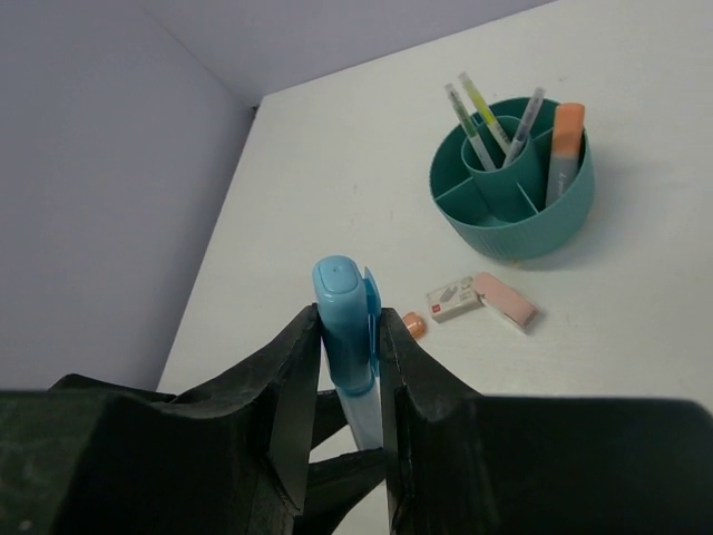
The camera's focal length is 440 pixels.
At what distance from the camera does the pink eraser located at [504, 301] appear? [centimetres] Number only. 42
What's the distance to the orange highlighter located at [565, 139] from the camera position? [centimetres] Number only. 38
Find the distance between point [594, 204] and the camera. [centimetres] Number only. 44
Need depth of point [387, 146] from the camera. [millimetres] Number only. 639
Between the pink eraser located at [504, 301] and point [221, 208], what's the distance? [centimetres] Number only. 57
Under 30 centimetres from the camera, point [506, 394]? no
